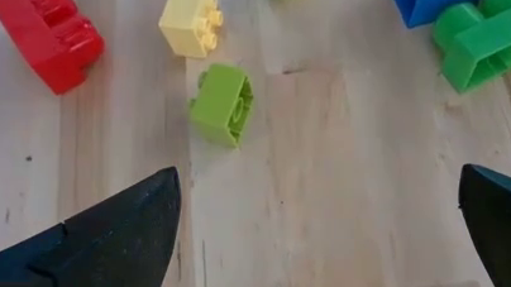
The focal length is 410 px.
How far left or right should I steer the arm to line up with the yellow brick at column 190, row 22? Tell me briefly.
0.065 metres left.
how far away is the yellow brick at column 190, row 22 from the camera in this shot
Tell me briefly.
Around 0.217 metres.
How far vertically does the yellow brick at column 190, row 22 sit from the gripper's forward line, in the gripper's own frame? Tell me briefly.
0.028 metres up relative to the gripper axis.
